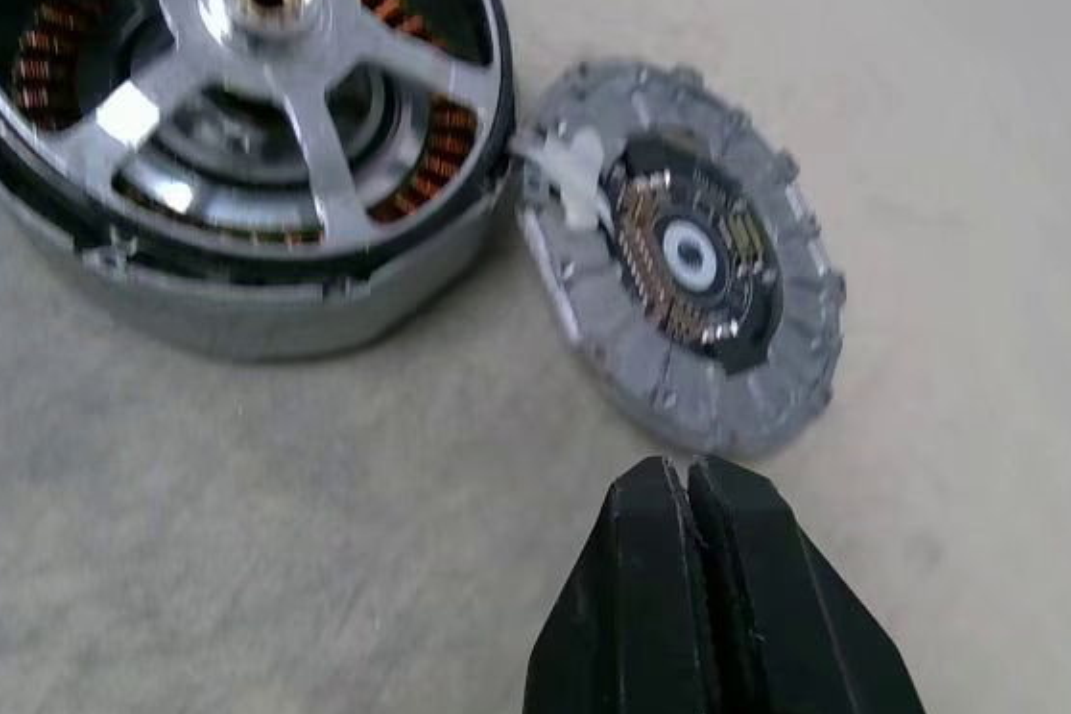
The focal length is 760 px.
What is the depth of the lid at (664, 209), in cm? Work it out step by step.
Physical span ≈ 8.9 cm
Opposite edges: (603, 62), (765, 452)
Span in pixels = √((765 - 603)² + (452 - 62)²) = 422 px
Depth = focal length · physical span / span in pixels = 760 · 8.9 / 422 = 16.0 cm
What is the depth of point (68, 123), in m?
0.11
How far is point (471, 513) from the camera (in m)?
0.14
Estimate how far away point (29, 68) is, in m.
0.10
